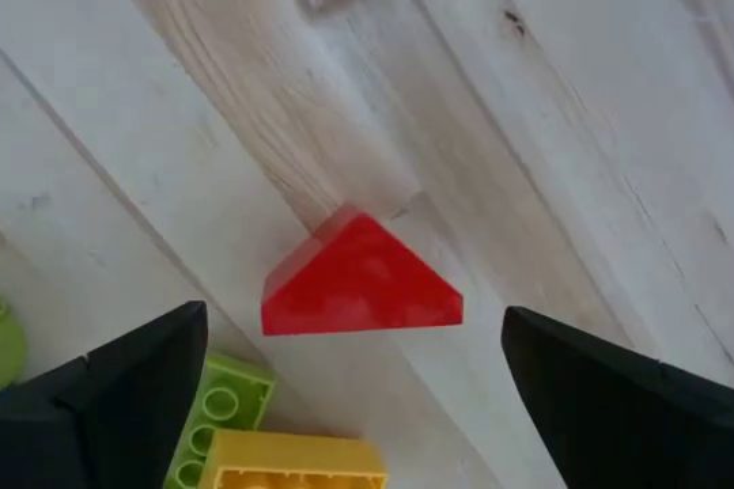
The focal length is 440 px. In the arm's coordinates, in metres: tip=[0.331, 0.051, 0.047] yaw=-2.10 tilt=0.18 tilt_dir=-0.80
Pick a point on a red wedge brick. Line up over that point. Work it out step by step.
Red wedge brick: pixel (359, 277)
Going straight down, the gripper lands at: (346, 292)
Offset right in the image: about 0.003 m
Offset up in the image: about 0.004 m
Image right, in the arm's axes = (cos(yaw), sin(yaw)) = (cos(-2.10), sin(-2.10)) = (-0.505, -0.863)
Image up, in the arm's axes = (-sin(yaw), cos(yaw)) = (0.863, -0.505)
Move = offset right * image right + offset up * image up = 0.003 * (-0.505, -0.863) + 0.004 * (0.863, -0.505) = (0.002, -0.005) m
Target = tip + move = (0.331, 0.051) + (0.002, -0.005) = (0.333, 0.046) m
Distance to move = sqrt(0.002^2 + (-0.005)^2) = 0.005 m
Already lined up (within 0.02 m)? 0.005 < 0.02, so yes
